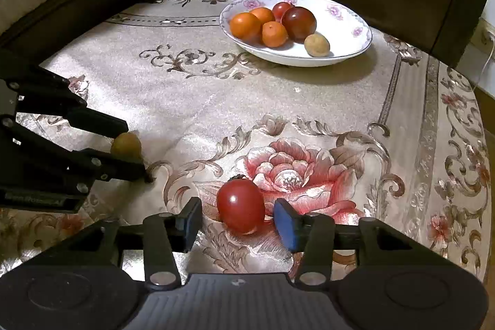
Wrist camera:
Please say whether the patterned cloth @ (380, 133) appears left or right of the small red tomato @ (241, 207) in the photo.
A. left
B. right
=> B.
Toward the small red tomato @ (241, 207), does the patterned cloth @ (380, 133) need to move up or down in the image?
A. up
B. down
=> B.
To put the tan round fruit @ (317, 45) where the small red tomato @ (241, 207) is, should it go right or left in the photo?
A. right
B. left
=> B.
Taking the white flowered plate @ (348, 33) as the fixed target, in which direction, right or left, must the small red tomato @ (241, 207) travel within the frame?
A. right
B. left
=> A.
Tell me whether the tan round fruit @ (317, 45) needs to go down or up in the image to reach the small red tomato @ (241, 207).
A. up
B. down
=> B.
